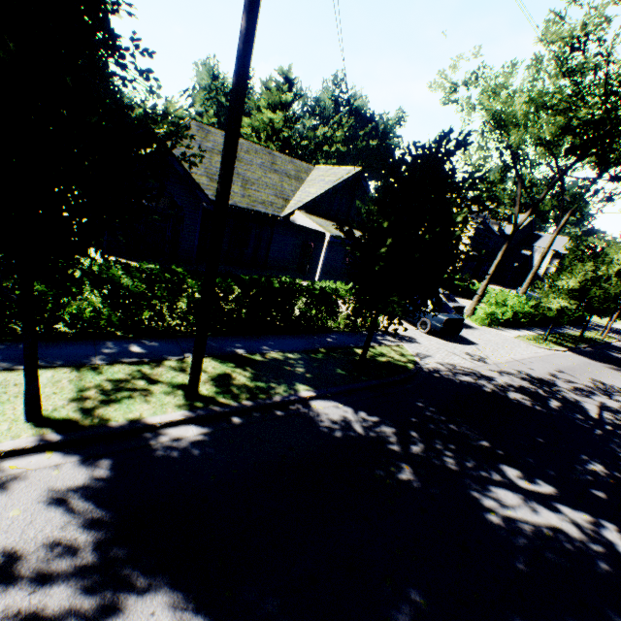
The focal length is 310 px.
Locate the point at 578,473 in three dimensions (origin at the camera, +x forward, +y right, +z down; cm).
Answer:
(703, 608, 368)

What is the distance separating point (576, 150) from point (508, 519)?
19859 mm

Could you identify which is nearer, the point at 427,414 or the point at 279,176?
the point at 427,414

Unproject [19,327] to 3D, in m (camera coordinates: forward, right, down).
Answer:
(6.42, -6.01, 0.35)

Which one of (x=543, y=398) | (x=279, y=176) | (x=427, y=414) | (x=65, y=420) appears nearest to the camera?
(x=65, y=420)

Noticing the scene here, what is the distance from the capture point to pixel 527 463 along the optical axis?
6.92 metres

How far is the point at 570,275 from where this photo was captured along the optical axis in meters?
17.5

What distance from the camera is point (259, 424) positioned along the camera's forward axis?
19.7 feet

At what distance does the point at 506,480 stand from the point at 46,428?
8169 millimetres

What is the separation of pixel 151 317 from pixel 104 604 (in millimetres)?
5744

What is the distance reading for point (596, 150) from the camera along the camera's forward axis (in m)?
16.9

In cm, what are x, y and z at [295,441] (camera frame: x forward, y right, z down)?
(579, -28, 245)

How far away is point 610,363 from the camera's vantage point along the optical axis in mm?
18906

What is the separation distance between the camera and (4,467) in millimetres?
4039

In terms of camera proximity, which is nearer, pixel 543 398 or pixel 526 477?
pixel 526 477

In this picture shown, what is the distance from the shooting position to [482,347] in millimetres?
14828

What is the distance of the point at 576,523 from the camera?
5.55 meters

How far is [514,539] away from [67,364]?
850cm

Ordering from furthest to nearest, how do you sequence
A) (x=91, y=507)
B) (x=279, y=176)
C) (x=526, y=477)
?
1. (x=279, y=176)
2. (x=526, y=477)
3. (x=91, y=507)

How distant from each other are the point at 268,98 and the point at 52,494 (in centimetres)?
5870

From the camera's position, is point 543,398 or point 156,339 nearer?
point 156,339

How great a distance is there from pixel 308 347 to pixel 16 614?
758 cm

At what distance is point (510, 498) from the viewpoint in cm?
575
